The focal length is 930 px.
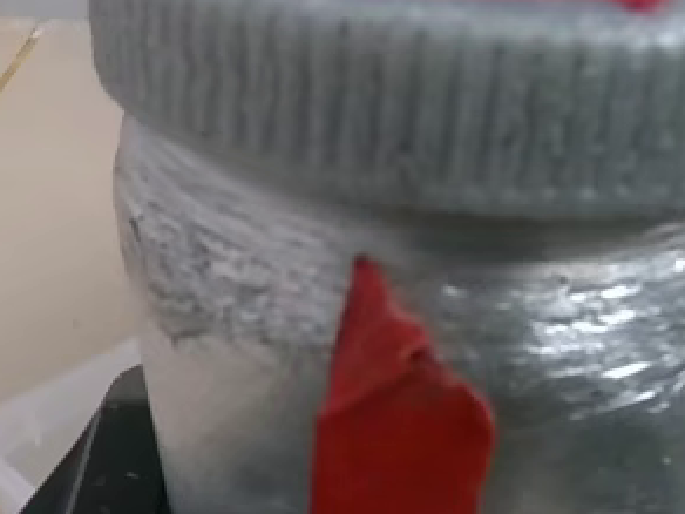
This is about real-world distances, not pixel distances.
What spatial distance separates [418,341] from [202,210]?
15 mm

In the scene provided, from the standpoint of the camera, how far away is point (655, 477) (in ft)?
0.19

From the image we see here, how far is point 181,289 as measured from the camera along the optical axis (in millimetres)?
58

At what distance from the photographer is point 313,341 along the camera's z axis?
0.183ft

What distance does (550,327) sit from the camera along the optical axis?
0.05 metres

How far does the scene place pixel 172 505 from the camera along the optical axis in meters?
0.07

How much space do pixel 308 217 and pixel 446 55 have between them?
1.2 cm

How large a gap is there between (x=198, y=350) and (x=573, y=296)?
0.076ft

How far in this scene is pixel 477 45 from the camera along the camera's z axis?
1.99 inches

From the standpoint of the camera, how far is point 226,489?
0.06 metres

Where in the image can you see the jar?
(451, 461)

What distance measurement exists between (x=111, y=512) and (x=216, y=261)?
0.070 feet

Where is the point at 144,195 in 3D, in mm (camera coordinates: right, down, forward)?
(-13, -4, 59)

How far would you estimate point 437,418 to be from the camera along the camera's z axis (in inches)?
2.12

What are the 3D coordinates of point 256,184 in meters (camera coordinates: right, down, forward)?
(-0.005, -0.004, 0.055)
